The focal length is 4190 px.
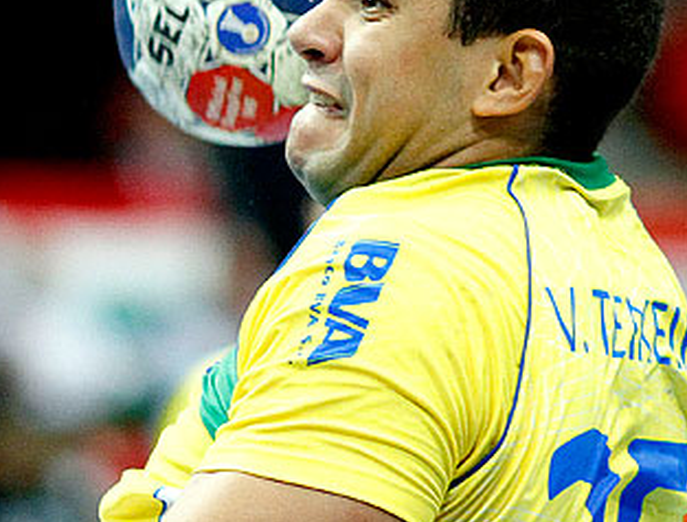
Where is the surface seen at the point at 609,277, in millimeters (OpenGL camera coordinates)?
(273, -17, -4315)

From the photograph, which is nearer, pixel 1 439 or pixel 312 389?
pixel 312 389

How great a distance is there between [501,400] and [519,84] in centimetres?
49

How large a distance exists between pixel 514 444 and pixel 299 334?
0.89ft

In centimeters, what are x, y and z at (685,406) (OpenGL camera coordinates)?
(37, -16, -458)

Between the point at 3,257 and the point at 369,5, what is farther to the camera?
the point at 3,257

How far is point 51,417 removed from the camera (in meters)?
19.7

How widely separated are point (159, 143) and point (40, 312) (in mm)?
6949

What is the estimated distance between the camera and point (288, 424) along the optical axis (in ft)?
12.3

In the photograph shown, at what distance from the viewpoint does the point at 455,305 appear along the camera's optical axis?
3.89 m

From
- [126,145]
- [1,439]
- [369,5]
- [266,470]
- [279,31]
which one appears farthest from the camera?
[126,145]

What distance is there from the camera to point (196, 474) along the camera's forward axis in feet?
12.5

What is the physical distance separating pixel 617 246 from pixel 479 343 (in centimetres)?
59

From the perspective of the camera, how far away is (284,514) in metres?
3.66

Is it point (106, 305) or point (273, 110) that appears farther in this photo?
point (106, 305)

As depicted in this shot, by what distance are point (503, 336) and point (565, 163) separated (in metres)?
0.53

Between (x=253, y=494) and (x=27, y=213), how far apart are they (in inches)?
681

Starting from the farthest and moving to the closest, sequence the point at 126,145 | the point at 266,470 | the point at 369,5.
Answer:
the point at 126,145
the point at 369,5
the point at 266,470

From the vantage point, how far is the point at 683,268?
20.8 metres

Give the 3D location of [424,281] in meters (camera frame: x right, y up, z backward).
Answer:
(0.08, -0.02, -3.89)

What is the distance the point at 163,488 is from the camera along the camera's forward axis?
169 inches

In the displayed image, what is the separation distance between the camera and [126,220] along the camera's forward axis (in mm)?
20852

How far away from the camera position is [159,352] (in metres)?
20.3
